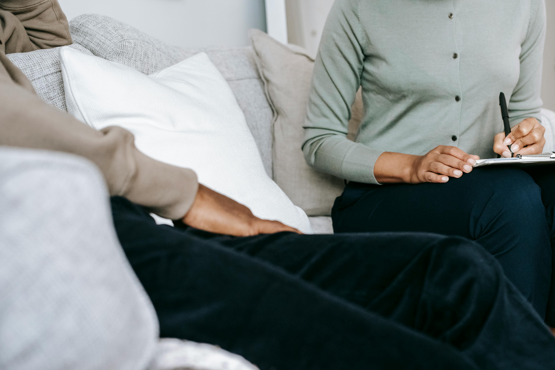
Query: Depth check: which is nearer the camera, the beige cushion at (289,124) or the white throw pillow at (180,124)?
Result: The white throw pillow
